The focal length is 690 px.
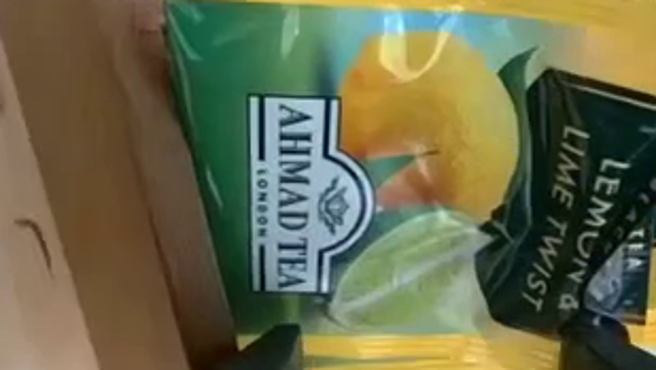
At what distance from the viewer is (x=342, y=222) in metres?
0.109

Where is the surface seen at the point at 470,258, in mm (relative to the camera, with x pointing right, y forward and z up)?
(23, 109, -12)

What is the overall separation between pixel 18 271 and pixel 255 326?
1.91 inches

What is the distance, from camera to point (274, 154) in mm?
107

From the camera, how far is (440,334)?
0.111 meters

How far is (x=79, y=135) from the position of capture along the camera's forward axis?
137 mm

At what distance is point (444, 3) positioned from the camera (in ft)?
0.337

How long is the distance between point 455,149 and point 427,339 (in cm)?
3.1

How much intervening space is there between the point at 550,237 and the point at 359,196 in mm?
31

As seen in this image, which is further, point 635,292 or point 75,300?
point 75,300

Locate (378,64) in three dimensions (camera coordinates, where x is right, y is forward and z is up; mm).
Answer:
(8, 104, 18)

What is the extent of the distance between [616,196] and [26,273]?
0.342 ft

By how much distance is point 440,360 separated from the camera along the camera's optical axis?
11.2 centimetres

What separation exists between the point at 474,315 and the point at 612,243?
2.5cm

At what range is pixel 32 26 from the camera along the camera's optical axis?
0.435 ft

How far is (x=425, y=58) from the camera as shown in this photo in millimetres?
104

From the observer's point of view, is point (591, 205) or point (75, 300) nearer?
point (591, 205)

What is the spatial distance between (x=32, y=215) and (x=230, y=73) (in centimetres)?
5.3

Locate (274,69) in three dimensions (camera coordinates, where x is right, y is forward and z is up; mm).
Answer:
(-8, 105, 17)

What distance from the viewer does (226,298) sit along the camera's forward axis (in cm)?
11.1
